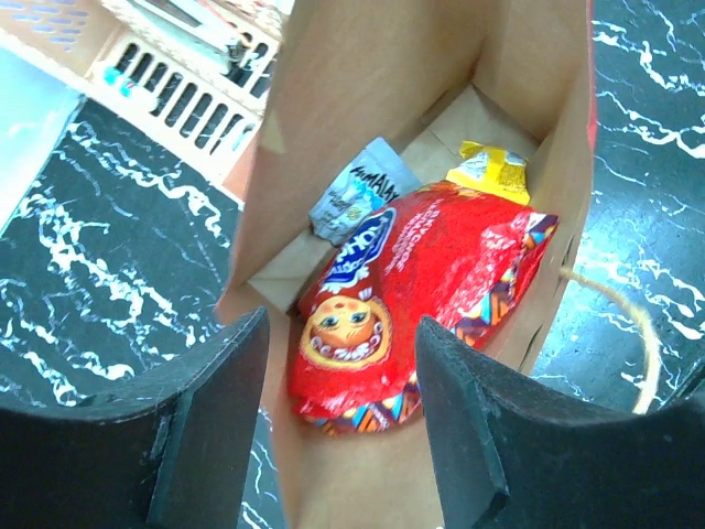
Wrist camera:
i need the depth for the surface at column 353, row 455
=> 24.7 centimeters
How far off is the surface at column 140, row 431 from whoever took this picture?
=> 5.9 centimeters
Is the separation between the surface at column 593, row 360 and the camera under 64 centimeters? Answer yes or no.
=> yes
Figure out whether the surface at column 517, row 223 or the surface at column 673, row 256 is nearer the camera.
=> the surface at column 517, row 223
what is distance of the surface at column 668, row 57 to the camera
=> 40.4 centimeters
